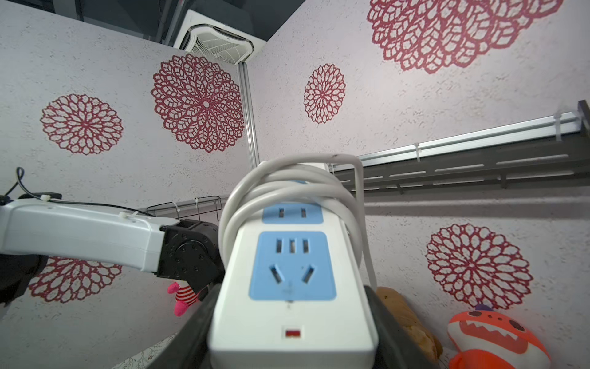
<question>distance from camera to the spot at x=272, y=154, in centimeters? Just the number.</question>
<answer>90.9</answer>
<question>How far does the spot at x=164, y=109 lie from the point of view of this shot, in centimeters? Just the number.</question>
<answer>77.1</answer>
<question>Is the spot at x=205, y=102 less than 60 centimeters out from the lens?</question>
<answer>No.</answer>
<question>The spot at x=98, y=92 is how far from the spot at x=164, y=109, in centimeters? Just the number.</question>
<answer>18.1</answer>
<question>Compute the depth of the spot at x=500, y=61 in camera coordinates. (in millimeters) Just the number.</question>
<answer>378</answer>
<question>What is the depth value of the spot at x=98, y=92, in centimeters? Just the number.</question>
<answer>65.1</answer>
